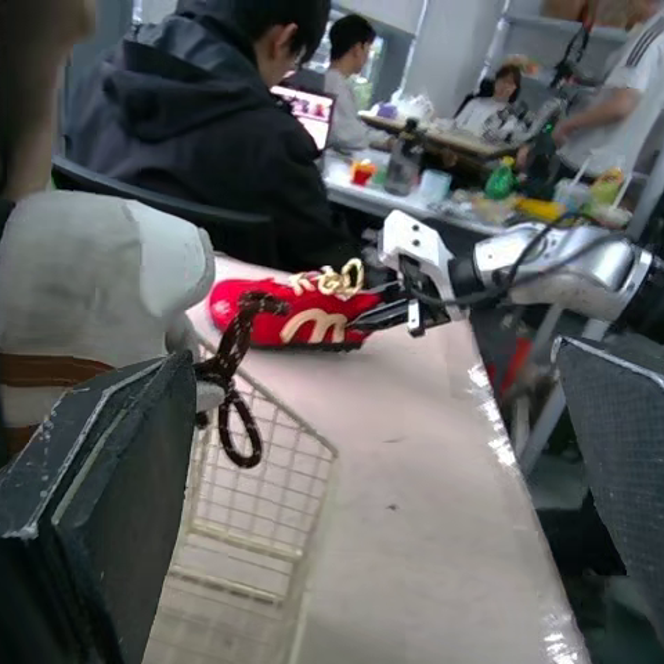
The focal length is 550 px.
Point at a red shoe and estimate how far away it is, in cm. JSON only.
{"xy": [327, 300], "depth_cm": 50.4}
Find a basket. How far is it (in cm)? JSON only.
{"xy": [253, 524], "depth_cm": 35.1}
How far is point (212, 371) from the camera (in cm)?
18.1
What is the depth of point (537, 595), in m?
0.353
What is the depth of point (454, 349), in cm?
64.7
